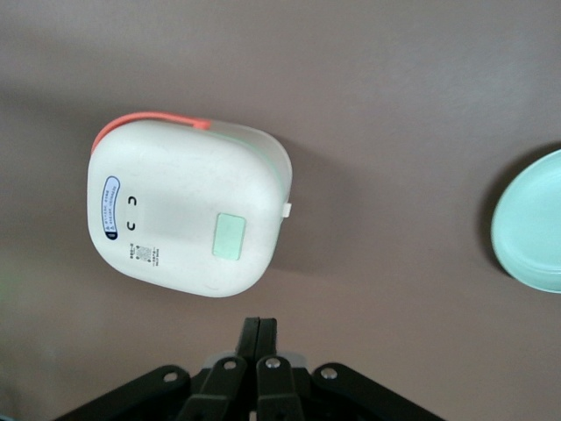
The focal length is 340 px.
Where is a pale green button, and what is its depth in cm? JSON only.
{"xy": [230, 227], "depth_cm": 30.2}
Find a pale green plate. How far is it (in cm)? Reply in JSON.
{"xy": [527, 218], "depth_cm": 43.3}
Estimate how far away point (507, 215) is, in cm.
43.0
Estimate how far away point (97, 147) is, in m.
0.30
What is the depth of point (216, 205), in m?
0.30
